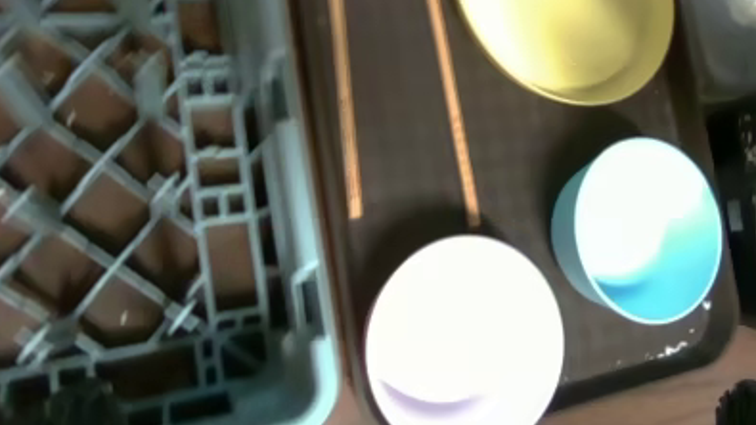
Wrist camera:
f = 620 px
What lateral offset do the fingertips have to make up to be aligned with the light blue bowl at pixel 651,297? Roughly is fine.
Approximately 16 cm to the right.

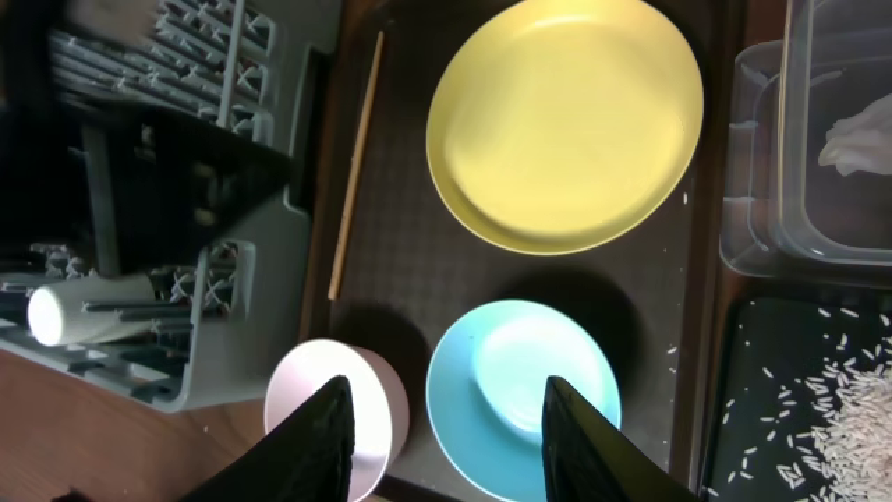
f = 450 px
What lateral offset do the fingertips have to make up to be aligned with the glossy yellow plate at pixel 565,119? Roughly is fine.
Approximately 8 cm to the right.

